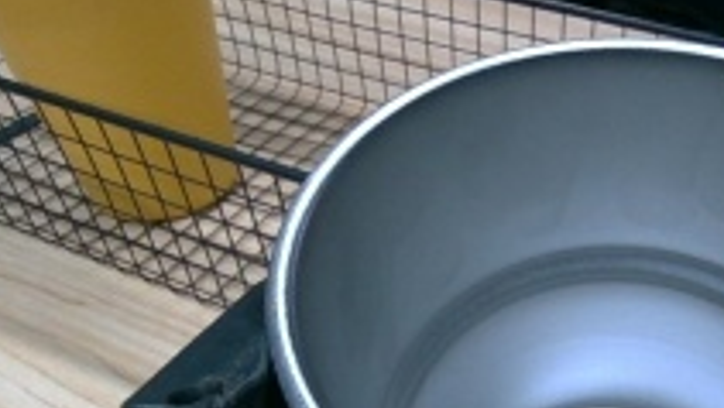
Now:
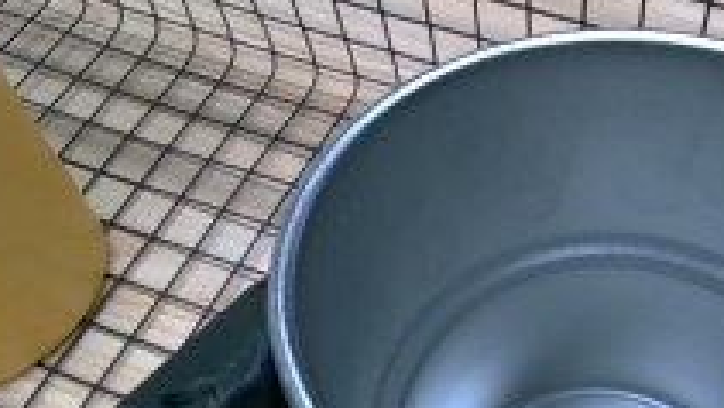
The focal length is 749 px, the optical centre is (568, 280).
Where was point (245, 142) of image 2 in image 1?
[320, 133]
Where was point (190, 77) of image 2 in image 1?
[293, 106]
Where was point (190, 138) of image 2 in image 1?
[289, 130]
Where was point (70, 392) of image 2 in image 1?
[210, 225]
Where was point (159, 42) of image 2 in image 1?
[277, 91]
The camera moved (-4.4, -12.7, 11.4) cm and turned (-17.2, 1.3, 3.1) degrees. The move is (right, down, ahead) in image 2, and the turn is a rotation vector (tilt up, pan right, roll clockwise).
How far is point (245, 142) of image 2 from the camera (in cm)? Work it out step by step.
In image 1: (320, 133)
Lens distortion: small
Corrected for the turn = (320, 133) rotated by (17.2, -1.3, -3.1) degrees = (257, -109)
Parallax in y = -109 - 142 = -251 px
Pixels from centre = -109 - 280 = -389 px
Depth = (focal length * move down - pixels from centre * move ahead) / parallax = (749 * (-12.7) - (-389) * 11.4) / (-251) = (-9512.3 - (-4434.6)) / (-251) = -5077.7 / (-251) = 20.2 cm
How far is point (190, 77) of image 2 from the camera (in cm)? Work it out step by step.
In image 1: (293, 106)
Lens distortion: small
Corrected for the turn = (293, 106) rotated by (17.2, -1.3, -3.1) degrees = (221, -141)
Parallax in y = -141 - 77 = -218 px
Pixels from centre = -141 - 280 = -421 px
Depth = (focal length * move down - pixels from centre * move ahead) / parallax = (749 * (-12.7) - (-421) * 11.4) / (-218) = (-9512.3 - (-4799.4)) / (-218) = -4712.9 / (-218) = 21.6 cm
